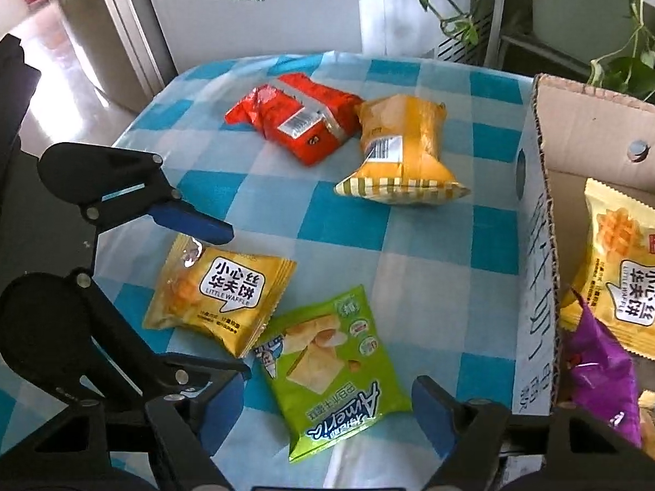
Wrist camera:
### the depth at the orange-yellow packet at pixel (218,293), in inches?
9.0 inches.

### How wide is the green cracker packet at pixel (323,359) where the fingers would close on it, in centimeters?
6.1 centimeters.

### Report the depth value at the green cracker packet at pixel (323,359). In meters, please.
0.204 meters.

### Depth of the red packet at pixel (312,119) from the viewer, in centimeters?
29.8 centimeters.

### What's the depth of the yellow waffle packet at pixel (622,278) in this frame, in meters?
0.165 meters.

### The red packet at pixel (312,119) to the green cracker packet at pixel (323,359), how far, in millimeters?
189 millimeters.

